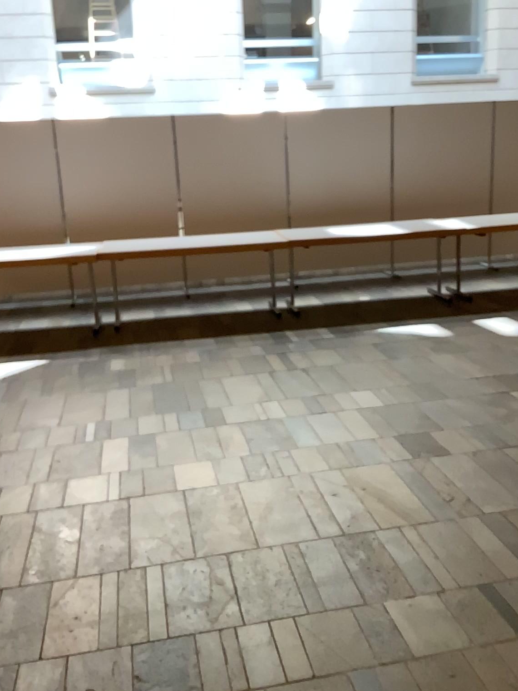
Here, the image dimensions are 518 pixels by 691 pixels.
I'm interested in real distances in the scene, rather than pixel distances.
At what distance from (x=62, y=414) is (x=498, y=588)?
2.85 m

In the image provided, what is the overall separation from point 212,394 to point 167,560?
6.43ft

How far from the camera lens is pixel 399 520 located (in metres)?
3.08

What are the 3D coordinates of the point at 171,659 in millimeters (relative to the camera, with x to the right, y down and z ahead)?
(-273, 980, 2338)

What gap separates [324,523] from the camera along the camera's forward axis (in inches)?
122

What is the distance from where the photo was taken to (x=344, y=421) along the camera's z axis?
4.18 meters

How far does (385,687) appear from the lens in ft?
7.11

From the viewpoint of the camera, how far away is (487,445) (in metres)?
3.75

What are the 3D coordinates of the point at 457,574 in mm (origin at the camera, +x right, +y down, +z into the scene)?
(719, 832, 2682)

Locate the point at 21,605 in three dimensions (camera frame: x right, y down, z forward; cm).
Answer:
(-84, 92, 266)

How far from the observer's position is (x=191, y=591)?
2.67m

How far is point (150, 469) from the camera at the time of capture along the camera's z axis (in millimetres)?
3711

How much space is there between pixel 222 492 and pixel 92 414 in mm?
1408

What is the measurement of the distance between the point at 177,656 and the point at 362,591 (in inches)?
26.8

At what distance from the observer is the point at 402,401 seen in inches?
174

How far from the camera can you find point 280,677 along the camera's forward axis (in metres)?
2.24
